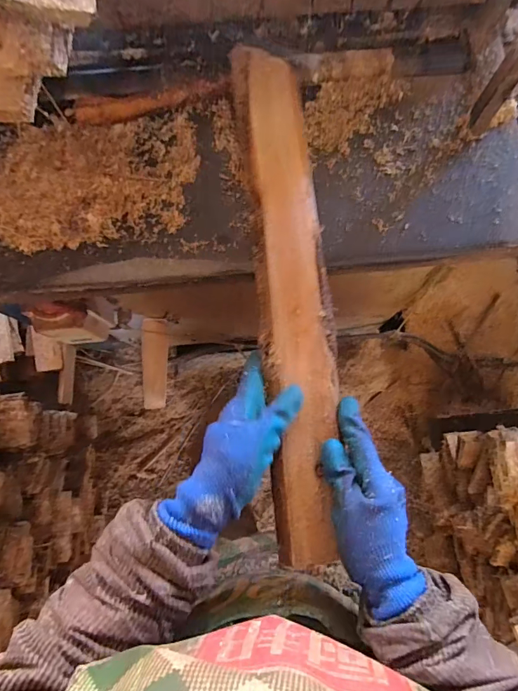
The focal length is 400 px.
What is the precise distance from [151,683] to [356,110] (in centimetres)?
56.0

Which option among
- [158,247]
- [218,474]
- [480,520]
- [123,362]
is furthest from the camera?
[123,362]

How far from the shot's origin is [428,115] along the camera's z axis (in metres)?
0.485

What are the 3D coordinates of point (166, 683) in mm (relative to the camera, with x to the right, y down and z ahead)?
(-46, 170, 198)

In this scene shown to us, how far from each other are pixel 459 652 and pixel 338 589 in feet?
0.508

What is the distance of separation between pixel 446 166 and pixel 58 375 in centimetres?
94.6

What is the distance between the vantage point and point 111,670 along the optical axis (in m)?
0.228

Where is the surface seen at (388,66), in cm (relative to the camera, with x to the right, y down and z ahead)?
(15.8, -33.7, 49.3)

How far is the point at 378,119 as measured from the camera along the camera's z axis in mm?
485

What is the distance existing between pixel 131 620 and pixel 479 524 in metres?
0.742

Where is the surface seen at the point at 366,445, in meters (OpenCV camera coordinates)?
(0.100, 0.093, 0.363)

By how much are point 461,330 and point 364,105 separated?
994 mm

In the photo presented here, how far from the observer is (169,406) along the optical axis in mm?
1257

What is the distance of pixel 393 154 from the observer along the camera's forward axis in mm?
478

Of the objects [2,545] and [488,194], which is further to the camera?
[2,545]

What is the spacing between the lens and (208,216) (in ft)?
1.544

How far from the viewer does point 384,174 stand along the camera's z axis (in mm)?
473

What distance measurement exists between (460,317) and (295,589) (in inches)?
44.57

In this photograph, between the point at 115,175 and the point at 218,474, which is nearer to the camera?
the point at 218,474

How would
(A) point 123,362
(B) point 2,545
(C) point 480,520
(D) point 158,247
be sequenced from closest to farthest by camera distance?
1. (D) point 158,247
2. (B) point 2,545
3. (C) point 480,520
4. (A) point 123,362

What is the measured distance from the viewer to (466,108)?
1.588 feet

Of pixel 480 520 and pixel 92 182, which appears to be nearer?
pixel 92 182

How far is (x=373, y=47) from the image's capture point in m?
0.511
